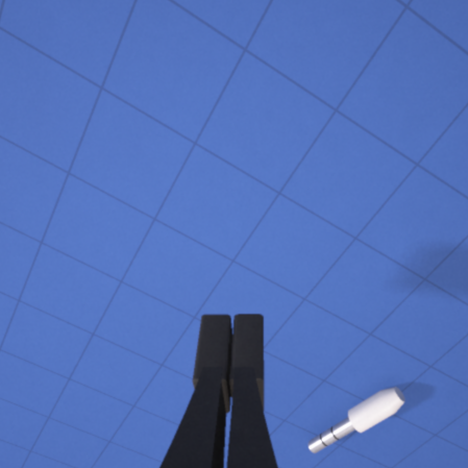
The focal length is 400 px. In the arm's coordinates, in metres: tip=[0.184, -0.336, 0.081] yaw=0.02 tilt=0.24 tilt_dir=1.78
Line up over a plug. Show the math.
Plug: pixel (361, 417)
Where the gripper would land: (244, 267)
Offset right in the image: about 0.054 m
Offset up in the image: about -0.076 m
Image right, in the arm's axes = (cos(yaw), sin(yaw)) = (cos(0.02), sin(0.02)) = (1.000, 0.020)
Image up, in the arm's axes = (-sin(yaw), cos(yaw)) = (-0.020, 1.000)
Move = offset right * image right + offset up * image up = 0.054 * (1.000, 0.020) + (-0.076) * (-0.020, 1.000) = (0.056, -0.075) m
New position = tip + move = (0.184, -0.336) + (0.056, -0.075) = (0.240, -0.411) m
Distance to move = sqrt(0.056^2 + (-0.075)^2) = 0.094 m
Lined up before the move (within 0.02 m)? 0.094 >= 0.02, so no
